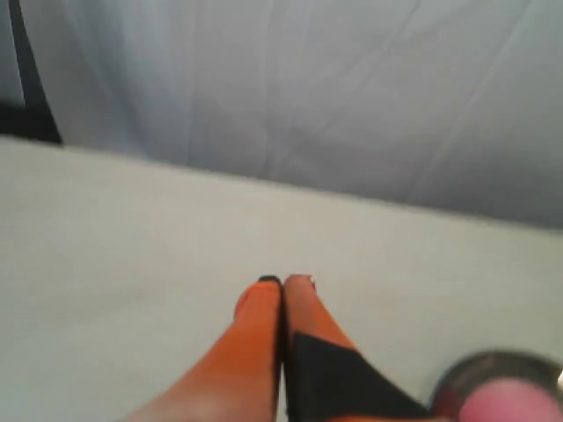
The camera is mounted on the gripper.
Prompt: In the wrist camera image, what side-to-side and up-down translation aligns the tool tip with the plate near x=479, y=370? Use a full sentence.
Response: Depth aside, aligning with the plate near x=479, y=370 needs a move of 20.4 cm to the right and 25.9 cm down.

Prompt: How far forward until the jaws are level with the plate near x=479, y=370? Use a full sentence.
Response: The remaining forward travel before the fingers are even with the plate near x=479, y=370 is 25.7 cm.

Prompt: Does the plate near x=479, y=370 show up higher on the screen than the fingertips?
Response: No.

